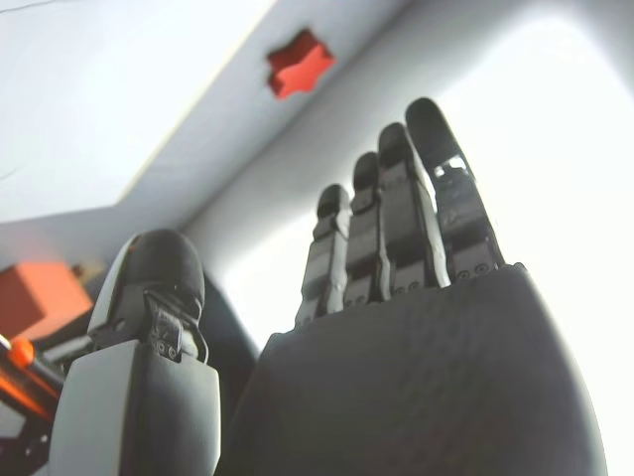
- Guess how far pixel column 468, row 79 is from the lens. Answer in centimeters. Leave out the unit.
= 32.9
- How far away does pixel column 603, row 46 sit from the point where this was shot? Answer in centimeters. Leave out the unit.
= 28.2
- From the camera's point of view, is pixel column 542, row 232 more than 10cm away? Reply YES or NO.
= YES
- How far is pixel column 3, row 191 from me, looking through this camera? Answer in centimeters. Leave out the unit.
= 21.8
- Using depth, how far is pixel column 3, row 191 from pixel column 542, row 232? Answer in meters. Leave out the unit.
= 0.467
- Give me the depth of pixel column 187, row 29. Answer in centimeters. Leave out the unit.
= 19.2
